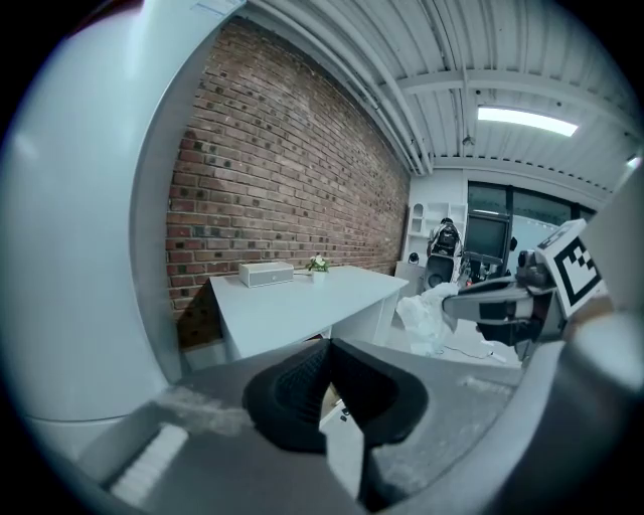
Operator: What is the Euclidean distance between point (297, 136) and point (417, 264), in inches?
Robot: 96 inches.
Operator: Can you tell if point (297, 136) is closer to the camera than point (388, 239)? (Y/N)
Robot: Y.
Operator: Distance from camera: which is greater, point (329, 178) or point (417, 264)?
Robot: Point (417, 264).
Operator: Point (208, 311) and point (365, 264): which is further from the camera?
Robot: Point (365, 264).
